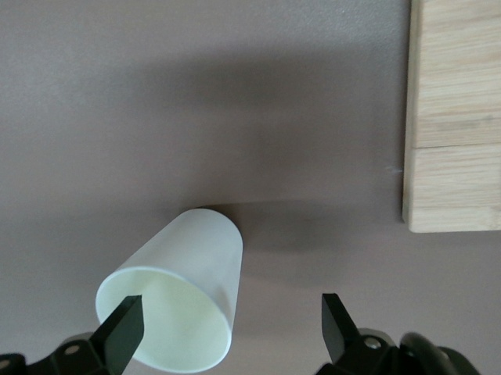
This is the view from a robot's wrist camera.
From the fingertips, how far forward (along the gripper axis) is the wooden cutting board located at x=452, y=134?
about 0.006 m

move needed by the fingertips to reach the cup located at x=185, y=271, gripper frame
left: 0.022 m, up: 0.021 m, back: 0.013 m

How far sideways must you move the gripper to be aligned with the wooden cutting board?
right: 0.118 m

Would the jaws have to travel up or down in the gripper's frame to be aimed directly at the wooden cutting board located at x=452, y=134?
up

